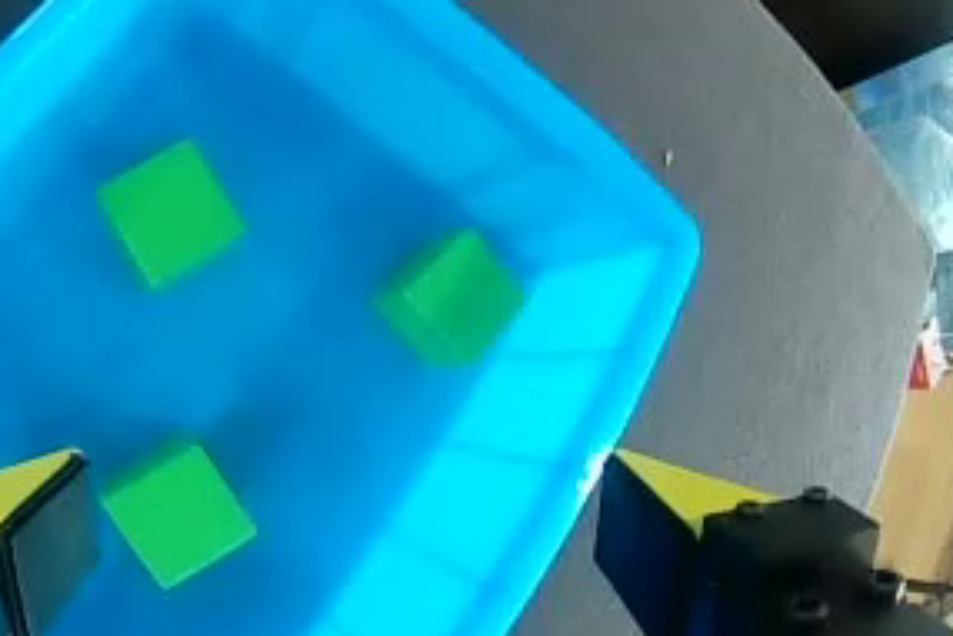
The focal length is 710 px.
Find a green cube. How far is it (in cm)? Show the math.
Pixel: (168, 208)
Edge pixels: (143, 165), (201, 266)
Span in pixels = √((201 - 143)² + (266 - 165)²) = 116 px
Physical span ≈ 3.0 cm
Depth = focal length · physical span / span in pixels = 710 · 3.0 / 116 = 18.4 cm
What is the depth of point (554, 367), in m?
0.188
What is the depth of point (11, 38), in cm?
13.4
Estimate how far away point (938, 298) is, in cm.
108.7
